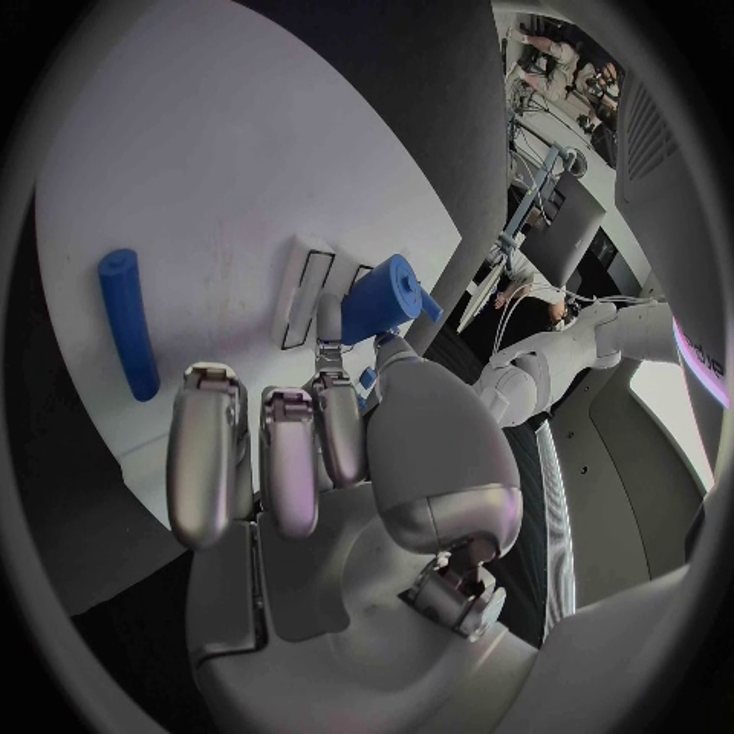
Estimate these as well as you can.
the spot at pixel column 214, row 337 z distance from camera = 3.6 inches
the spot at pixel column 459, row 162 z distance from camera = 5.9 inches
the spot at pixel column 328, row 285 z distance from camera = 4.6 inches
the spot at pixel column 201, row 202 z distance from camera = 2.0 inches
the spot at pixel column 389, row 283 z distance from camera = 4.2 inches
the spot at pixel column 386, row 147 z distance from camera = 3.6 inches
